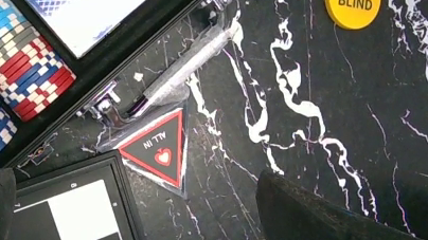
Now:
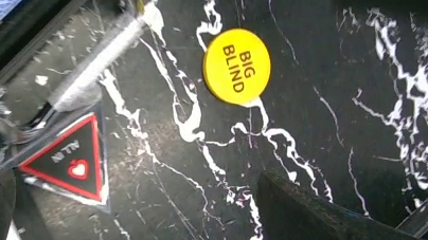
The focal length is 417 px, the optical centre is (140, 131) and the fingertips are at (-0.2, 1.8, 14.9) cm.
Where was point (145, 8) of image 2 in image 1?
[232, 23]
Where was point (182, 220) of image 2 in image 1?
[243, 212]
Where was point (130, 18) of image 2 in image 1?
[219, 30]
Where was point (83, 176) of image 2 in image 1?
[166, 163]
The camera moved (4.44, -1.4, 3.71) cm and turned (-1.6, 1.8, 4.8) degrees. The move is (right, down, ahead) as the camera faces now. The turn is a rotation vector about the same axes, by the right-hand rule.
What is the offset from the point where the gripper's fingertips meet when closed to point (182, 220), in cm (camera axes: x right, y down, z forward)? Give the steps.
Match in image 1: (243, 212)
Lens distortion: small
With the camera's turn undone = (243, 212) rotated by (1.6, -1.8, -4.8) degrees = (235, 191)
Shift in x = 235 - 182 = 53 px
Pixels from centre = 235 - 140 = 95 px
Depth = (focal length · move right - pixels from centre · move ahead) / shift = (417 · 4.44 - 95 · 3.71) / 53 = (1851.48 - 352.45) / 53 = 1499.03 / 53 = 28.3 cm
Right of the camera = (x - centre x) · depth / focal length = (182 - 140) · 28.3 / 417 = 2.9 cm
Down from the camera = (y - centre y) · depth / focal length = (220 - 131) · 28.3 / 417 = 6.0 cm
From the fingertips = (right, down, depth) - fingertips = (2.9, 6.0, 28.3) - (-0.2, 1.8, 14.9) = (3.1, 4.2, 13.4) cm
Between the fingers? no
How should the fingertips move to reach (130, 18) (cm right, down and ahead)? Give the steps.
Match in image 1: (219, 30)
Lens distortion: small
With the camera's turn undone = (219, 30) rotated by (1.6, -1.8, -4.8) degrees = (197, 12)
Shift in x = 197 - 130 = 67 px
Pixels from centre = 197 - 140 = 57 px
Depth = (focal length · move right - pixels from centre · move ahead) / shift = (417 · 4.44 - 57 · 3.71) / 67 = (1851.48 - 211.47) / 67 = 1640.01 / 67 = 24.5 cm
Right of the camera = (x - centre x) · depth / focal length = (130 - 140) · 24.5 / 417 = -0.6 cm
Down from the camera = (y - centre y) · depth / focal length = (18 - 131) · 24.5 / 417 = -6.6 cm
From the fingertips = (right, down, depth) - fingertips = (-0.6, -6.6, 24.5) - (-0.2, 1.8, 14.9) = (-0.4, -8.4, 9.6) cm
Between the fingers? no
